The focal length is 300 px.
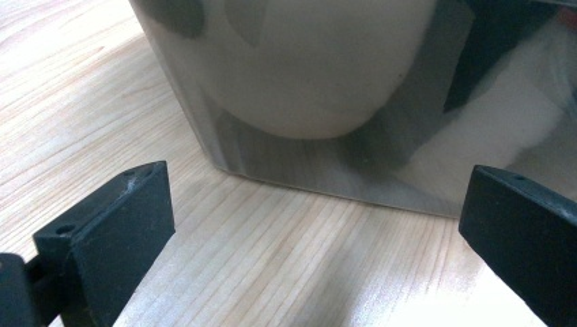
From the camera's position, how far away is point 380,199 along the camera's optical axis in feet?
0.501

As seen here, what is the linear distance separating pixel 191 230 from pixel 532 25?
0.150 metres

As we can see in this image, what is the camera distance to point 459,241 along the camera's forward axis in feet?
0.507

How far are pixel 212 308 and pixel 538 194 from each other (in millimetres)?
126

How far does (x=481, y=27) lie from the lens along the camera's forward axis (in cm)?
7.0

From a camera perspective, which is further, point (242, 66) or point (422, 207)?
point (422, 207)

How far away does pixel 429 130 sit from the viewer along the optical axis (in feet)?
0.315

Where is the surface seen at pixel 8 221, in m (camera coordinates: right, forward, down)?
(-0.142, 0.149, 0.029)

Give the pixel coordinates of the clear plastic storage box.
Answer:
(327, 102)

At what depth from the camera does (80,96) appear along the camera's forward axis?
0.652 ft

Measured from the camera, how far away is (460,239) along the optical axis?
0.155 m

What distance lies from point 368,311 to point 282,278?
4.2 cm

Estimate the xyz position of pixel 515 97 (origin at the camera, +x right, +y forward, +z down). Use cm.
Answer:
(6.2, 8.1, -1.8)

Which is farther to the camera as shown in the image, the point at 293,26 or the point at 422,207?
the point at 422,207

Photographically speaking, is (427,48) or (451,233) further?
(451,233)

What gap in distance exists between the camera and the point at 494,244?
7.9 centimetres

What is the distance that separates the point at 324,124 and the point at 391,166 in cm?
3.5

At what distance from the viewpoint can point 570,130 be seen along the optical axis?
8.1 cm
